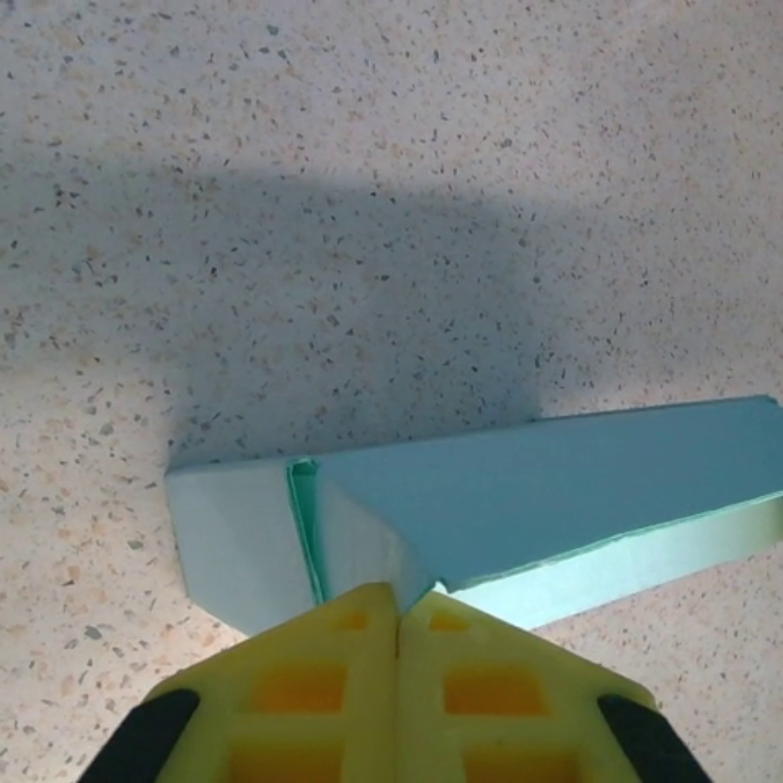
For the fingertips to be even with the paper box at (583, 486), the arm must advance 3.7 cm.
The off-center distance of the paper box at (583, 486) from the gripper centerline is 3.7 cm to the right.
